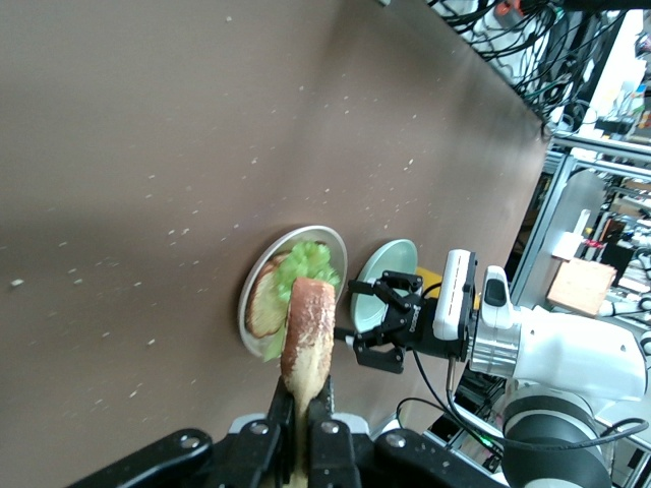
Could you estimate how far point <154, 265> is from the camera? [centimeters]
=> about 38.7 cm
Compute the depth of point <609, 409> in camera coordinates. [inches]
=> about 16.3 in
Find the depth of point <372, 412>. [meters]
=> about 0.995 m
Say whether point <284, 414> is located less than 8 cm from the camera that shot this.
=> no
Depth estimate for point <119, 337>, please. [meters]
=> about 0.387 m
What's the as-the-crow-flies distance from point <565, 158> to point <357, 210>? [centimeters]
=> about 162.7 cm
